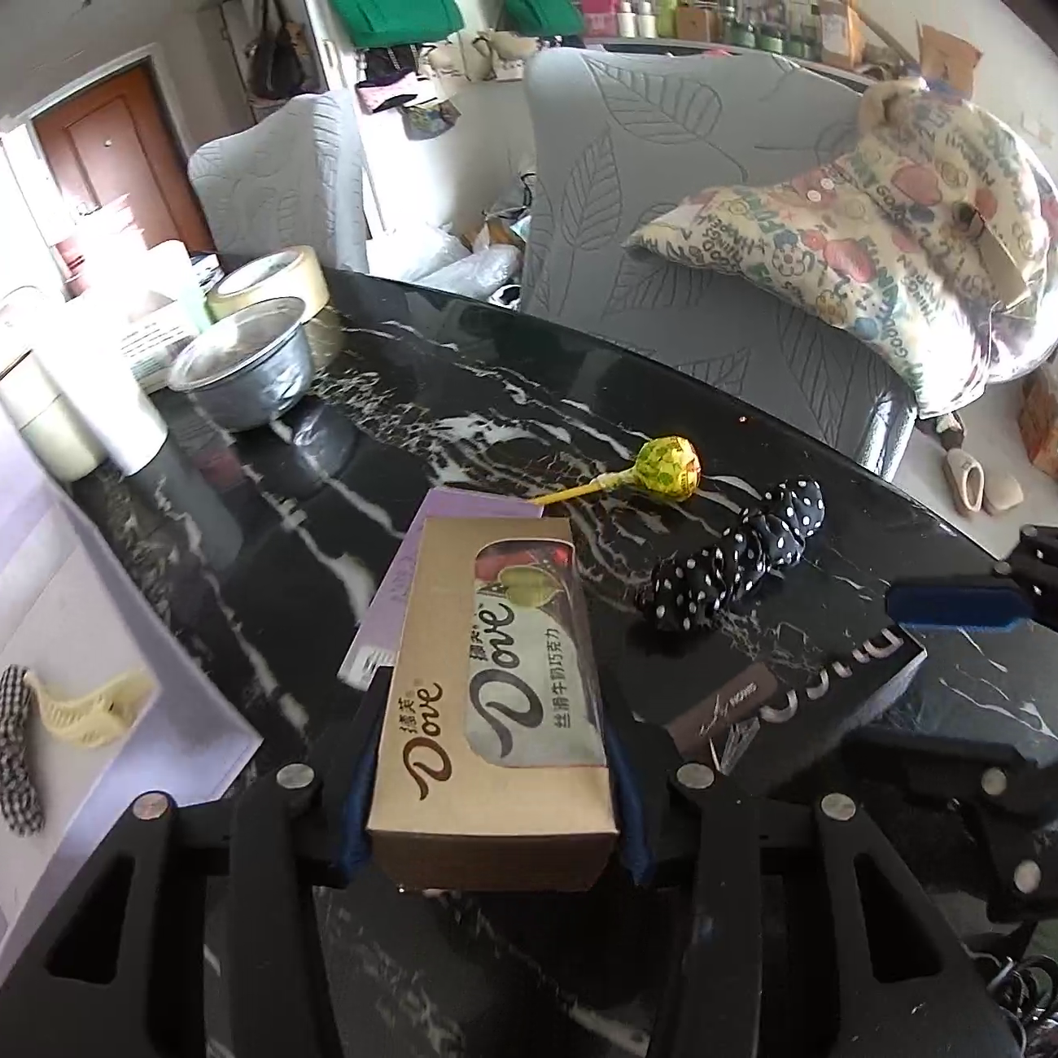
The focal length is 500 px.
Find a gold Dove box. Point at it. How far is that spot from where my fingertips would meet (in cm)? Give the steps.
Where the fingertips would meet: at (488, 681), depth ~ 13.1 cm
Gold Dove box: at (493, 776), depth ~ 8.3 cm
Ahead = object depth - fingertip depth = 8.3 - 13.1 = -4.8 cm
Right of the fingertips ~ 0.1 cm
Down from the fingertips ~ 0.5 cm
Distance = sqrt(ahead**2 + right**2 + down**2) = sqrt((-4.8)**2 + 0.1**2 + 0.5**2) = 4.8 cm
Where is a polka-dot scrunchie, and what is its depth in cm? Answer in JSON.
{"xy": [688, 589], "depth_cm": 15.7}
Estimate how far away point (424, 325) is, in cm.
32.5
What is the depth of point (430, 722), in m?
0.09
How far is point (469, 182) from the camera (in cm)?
173.2
